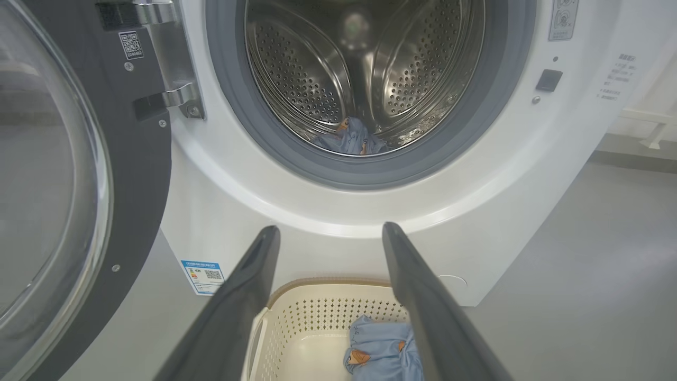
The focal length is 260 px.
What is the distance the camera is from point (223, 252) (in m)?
0.41

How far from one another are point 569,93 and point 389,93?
32.1 cm

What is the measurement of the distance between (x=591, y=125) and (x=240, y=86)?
390 millimetres

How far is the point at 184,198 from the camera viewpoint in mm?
339

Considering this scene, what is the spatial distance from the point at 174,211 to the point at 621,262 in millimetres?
1006

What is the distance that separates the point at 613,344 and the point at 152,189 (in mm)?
797

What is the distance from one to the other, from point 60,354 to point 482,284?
1.839ft

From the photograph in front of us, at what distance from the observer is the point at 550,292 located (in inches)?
21.48

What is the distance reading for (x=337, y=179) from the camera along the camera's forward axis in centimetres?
34.5

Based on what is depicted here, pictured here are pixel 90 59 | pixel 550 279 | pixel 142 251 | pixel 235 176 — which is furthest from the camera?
pixel 550 279

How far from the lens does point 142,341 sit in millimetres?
434

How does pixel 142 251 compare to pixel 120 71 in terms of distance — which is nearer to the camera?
pixel 120 71

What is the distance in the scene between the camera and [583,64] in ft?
0.81

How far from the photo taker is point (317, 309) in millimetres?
438

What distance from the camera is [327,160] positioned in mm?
353

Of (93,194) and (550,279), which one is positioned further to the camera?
(550,279)

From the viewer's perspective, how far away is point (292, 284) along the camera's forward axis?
0.40 meters

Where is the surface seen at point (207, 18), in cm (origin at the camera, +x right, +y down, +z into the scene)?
(-12.3, -15.6, 23.3)

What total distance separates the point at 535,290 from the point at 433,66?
0.53 m

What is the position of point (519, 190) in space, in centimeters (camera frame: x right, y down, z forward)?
(23.6, 0.7, 33.0)

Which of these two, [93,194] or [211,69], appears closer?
[93,194]

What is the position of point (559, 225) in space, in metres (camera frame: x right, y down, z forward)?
(0.643, 0.115, 0.726)

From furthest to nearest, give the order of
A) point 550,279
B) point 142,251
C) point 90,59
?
point 550,279
point 142,251
point 90,59
